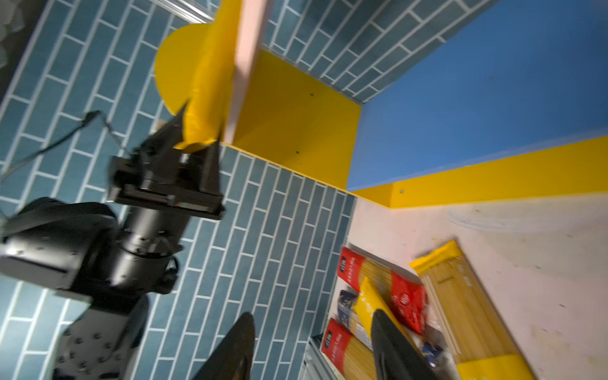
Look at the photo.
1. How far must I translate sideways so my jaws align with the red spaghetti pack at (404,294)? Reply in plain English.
From here, 18.5 cm to the right.
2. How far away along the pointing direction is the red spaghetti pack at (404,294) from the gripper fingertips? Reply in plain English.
Approx. 22.7 cm.
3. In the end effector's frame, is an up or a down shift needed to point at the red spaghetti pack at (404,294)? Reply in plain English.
You'd move down.
